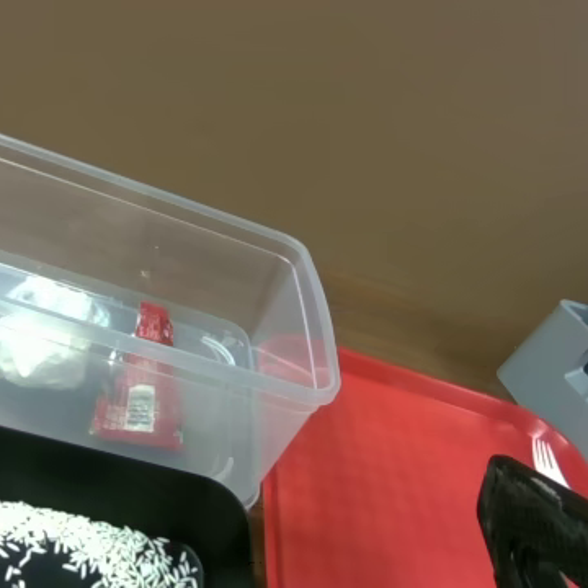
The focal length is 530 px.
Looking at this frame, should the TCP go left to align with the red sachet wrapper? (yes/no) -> yes
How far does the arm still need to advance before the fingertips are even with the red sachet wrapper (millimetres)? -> 137 mm
